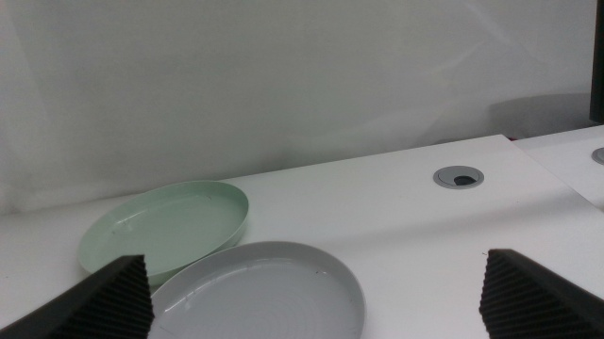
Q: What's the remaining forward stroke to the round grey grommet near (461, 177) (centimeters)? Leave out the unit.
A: 38.6
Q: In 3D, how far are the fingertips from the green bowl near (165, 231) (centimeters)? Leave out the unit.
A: 42.5
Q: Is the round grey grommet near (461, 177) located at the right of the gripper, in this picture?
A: yes
